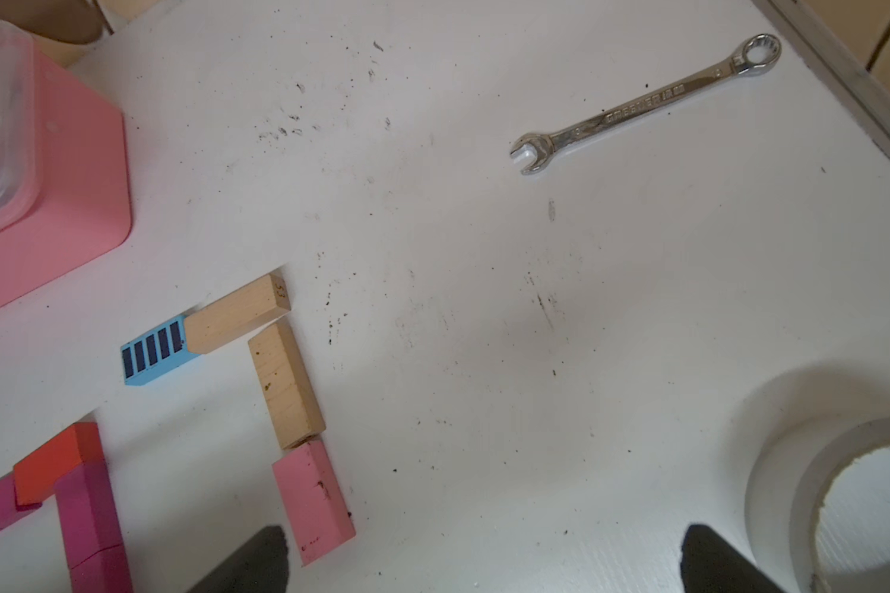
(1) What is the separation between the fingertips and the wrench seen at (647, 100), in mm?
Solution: 285 mm
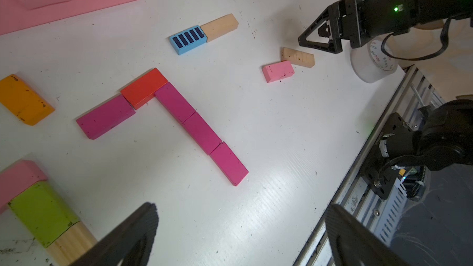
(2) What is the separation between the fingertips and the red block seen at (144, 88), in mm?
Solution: 230 mm
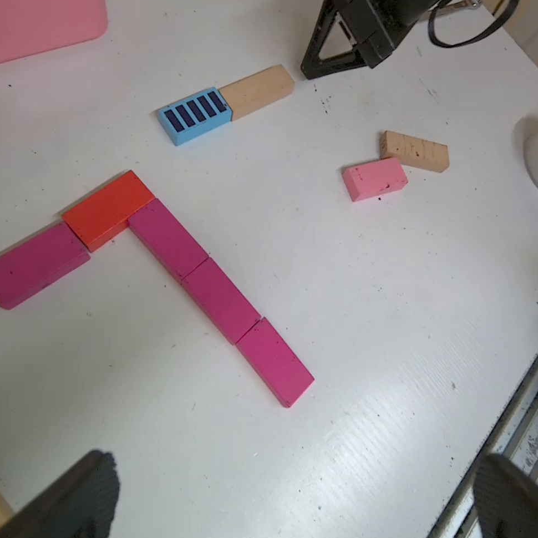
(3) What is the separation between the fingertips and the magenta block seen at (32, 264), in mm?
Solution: 241 mm
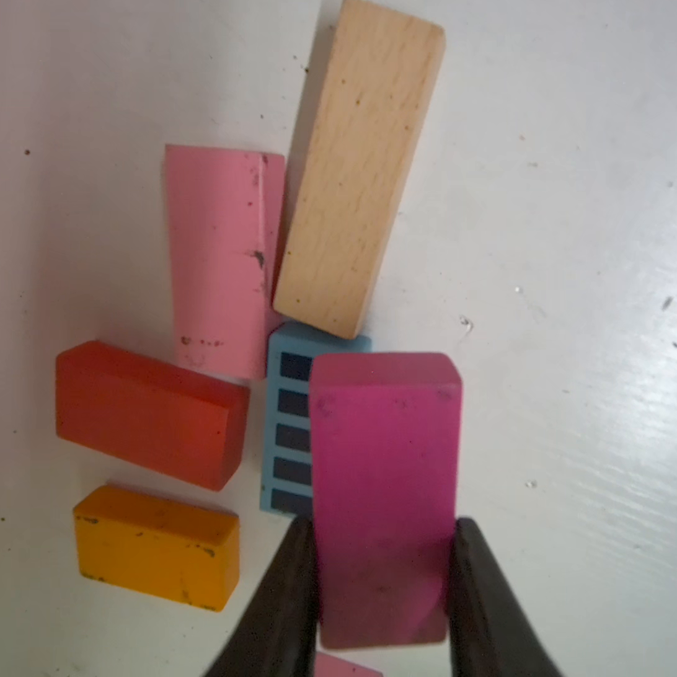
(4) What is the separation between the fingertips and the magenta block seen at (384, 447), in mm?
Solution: 34 mm
